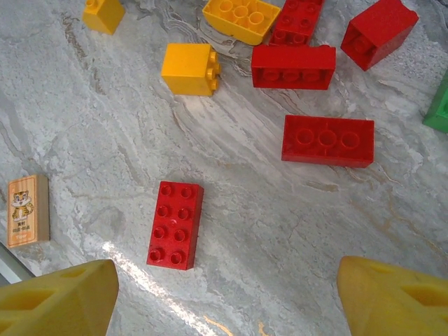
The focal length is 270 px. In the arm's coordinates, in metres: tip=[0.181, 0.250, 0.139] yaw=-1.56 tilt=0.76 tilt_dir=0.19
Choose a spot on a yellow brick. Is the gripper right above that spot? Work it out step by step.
Yellow brick: pixel (241, 15)
Going straight down, the gripper lands at: (255, 260)
Error right in the picture ~ 0.000 m
Error up in the picture ~ 0.212 m
Picture right, in the arm's axes = (cos(yaw), sin(yaw)) = (cos(-1.56), sin(-1.56)) = (0.011, -1.000)
Picture up, in the arm's axes = (-sin(yaw), cos(yaw)) = (1.000, 0.011)
Move = error right * picture right + error up * picture up = 0.000 * (0.011, -1.000) + 0.212 * (1.000, 0.011) = (0.212, 0.002) m
Goal = tip + move = (0.181, 0.250) + (0.212, 0.002) = (0.393, 0.252) m
Distance to move = sqrt(0.212**2 + 0.002**2) = 0.212 m
Lined up (within 0.02 m)? 0.212 >= 0.02, so no
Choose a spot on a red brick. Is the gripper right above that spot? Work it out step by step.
Red brick: pixel (301, 17)
Going straight down, the gripper lands at: (255, 260)
Error right in the picture ~ 0.051 m
Error up in the picture ~ 0.196 m
Picture right, in the arm's axes = (cos(yaw), sin(yaw)) = (cos(-1.56), sin(-1.56)) = (0.011, -1.000)
Picture up, in the arm's axes = (-sin(yaw), cos(yaw)) = (1.000, 0.011)
Move = error right * picture right + error up * picture up = 0.051 * (0.011, -1.000) + 0.196 * (1.000, 0.011) = (0.197, -0.049) m
Goal = tip + move = (0.181, 0.250) + (0.197, -0.049) = (0.378, 0.201) m
Distance to move = sqrt(0.197**2 + (-0.049)**2) = 0.203 m
Lined up (within 0.02 m)? 0.203 >= 0.02, so no
